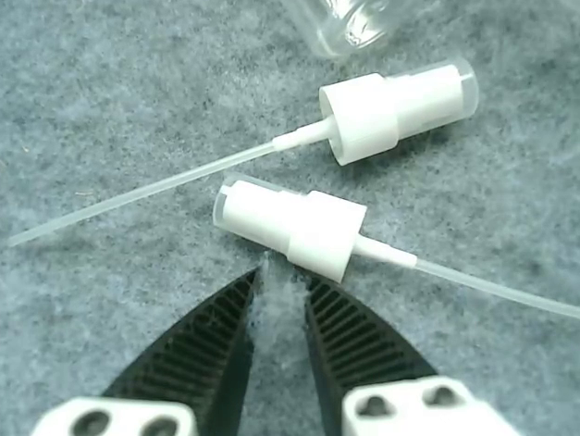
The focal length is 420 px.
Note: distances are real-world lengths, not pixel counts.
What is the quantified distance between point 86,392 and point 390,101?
0.129 meters

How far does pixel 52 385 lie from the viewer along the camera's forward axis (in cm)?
13.5

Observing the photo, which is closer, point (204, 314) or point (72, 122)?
point (204, 314)

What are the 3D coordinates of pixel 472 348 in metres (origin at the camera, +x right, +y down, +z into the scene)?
(0.054, 0.038, 0.124)

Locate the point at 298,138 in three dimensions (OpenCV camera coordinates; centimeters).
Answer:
(0.2, -2.4, 12.4)

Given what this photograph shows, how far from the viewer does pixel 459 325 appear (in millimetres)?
124

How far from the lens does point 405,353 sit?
9.4 centimetres

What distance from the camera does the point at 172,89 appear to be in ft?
0.446

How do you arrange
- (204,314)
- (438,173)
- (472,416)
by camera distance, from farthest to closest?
(438,173) → (204,314) → (472,416)

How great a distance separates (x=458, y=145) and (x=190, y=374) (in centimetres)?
9.9

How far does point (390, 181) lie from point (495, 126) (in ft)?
0.116

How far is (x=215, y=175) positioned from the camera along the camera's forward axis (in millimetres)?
133

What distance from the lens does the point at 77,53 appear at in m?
0.139

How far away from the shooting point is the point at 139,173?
0.135m

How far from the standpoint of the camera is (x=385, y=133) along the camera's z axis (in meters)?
0.115

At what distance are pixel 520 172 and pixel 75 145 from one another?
14.1cm

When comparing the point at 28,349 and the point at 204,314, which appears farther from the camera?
the point at 28,349

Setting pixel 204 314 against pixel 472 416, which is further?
pixel 204 314

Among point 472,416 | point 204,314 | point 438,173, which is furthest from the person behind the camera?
point 438,173

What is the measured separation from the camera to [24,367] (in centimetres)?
13.6

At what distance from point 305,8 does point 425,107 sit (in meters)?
0.052

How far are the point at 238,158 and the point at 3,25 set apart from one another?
0.095 metres

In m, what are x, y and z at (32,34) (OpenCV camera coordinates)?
(-0.087, -0.062, 0.141)
